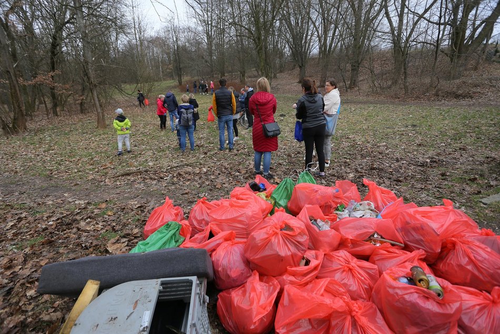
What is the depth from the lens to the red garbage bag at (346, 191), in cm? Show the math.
Opposite edges: (336, 181), (360, 200)
Physical size across the view ~ 39.4 cm
Apparent size = sqrt((360 - 336)**2 + (200 - 181)**2) = 31 px
Focal length ~ 250 px
Distance from the camera = focal length * physical size / apparent size = 250 * 39.4 / 31 = 317.7 cm
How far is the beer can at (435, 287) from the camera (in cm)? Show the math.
Opposite edges: (426, 274), (442, 298)
Physical size across the view ~ 17.3 cm
Apparent size = sqrt((442 - 426)**2 + (298 - 274)**2) = 29 px
Distance from the camera = focal length * physical size / apparent size = 250 * 17.3 / 29 = 149.1 cm
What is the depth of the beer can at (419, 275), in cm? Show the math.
Opposite edges: (414, 265), (425, 288)
Physical size across the view ~ 16.1 cm
Apparent size = sqrt((425 - 414)**2 + (288 - 265)**2) = 25 px
Distance from the camera = focal length * physical size / apparent size = 250 * 16.1 / 25 = 161.0 cm
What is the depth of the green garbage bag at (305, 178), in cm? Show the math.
Opposite edges: (297, 181), (316, 181)
Physical size across the view ~ 24.7 cm
Apparent size = 316 - 297 = 19 px
Distance from the camera = focal length * physical size / apparent size = 250 * 24.7 / 19 = 325.0 cm
